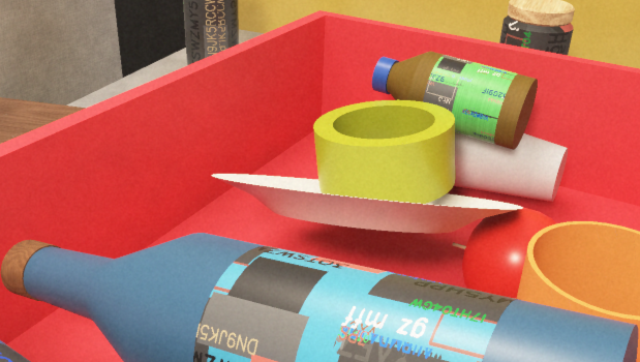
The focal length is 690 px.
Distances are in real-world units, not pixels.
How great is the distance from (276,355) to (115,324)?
0.283 ft

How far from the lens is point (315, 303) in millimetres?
252

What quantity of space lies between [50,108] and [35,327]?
375 mm

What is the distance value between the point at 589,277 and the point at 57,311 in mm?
336

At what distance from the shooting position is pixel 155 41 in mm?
2062

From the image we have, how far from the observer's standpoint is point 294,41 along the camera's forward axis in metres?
0.641

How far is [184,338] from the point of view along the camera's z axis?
27.0 cm

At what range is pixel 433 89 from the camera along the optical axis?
0.550 metres

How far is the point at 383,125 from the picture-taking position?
0.554m

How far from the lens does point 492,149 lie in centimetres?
57.6

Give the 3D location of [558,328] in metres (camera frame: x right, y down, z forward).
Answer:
(0.077, 0.048, 0.219)

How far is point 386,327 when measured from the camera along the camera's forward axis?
0.773ft

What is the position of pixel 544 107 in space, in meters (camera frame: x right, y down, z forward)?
(0.200, -0.066, 0.612)
